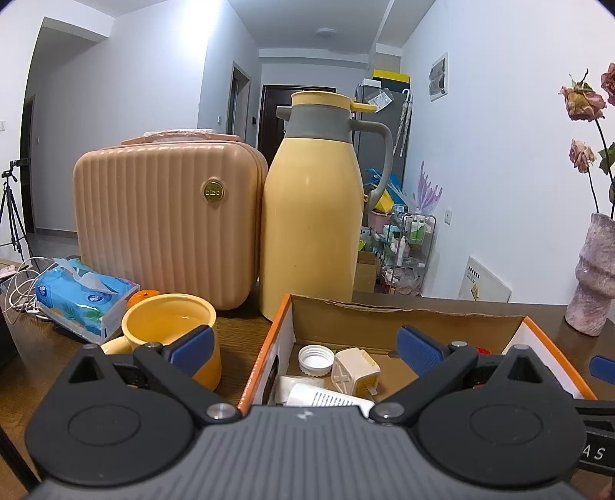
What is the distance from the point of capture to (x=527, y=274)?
2.805 feet

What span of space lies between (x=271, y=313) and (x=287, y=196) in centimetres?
16.0

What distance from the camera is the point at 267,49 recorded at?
3.559 m

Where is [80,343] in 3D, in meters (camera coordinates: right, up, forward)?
(-0.292, -0.111, 0.274)

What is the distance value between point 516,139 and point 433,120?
1.125 meters

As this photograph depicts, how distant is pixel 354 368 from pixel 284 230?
0.182 meters

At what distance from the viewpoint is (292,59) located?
146.73 inches

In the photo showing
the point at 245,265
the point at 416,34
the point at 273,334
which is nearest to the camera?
the point at 273,334

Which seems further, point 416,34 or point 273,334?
point 416,34

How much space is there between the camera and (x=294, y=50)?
11.642ft

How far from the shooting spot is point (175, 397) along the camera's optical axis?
6.4 centimetres

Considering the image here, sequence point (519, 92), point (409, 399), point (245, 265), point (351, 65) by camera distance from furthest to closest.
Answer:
1. point (351, 65)
2. point (519, 92)
3. point (245, 265)
4. point (409, 399)

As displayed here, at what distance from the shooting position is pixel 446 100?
161.4cm

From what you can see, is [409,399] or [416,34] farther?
[416,34]

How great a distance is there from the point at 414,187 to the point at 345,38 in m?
2.446

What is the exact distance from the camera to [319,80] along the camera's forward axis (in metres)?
3.874

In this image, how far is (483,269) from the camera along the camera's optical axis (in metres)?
1.168

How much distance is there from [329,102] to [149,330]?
0.332 meters

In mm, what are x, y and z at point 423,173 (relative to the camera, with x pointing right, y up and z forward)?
(955, 678, 2141)

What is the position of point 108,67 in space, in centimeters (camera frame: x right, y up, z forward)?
(-211.4, 202.3, 200.9)

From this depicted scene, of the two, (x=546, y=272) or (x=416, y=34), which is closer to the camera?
(x=546, y=272)

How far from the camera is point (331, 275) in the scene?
1.215ft

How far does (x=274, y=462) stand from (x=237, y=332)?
0.336 m
